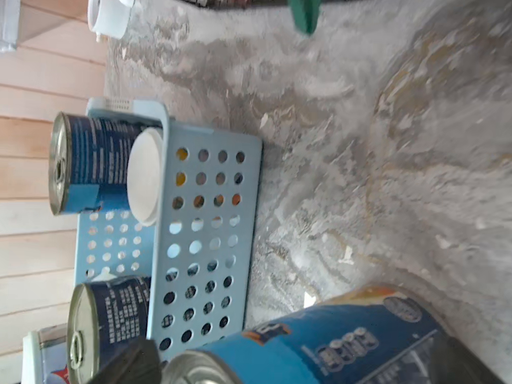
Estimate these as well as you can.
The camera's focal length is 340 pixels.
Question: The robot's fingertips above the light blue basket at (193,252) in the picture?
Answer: No.

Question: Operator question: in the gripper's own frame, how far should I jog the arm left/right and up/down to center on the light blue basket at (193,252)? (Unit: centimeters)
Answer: 7.3 centimeters left / 7.0 centimeters down.

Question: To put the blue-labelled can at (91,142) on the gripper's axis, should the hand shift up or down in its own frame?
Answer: Down.

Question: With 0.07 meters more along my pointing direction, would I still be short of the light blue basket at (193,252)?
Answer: Yes.

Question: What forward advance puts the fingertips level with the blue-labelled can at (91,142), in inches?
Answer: 7.4 inches.

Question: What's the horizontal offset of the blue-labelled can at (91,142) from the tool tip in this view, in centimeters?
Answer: 16.8 centimeters left.

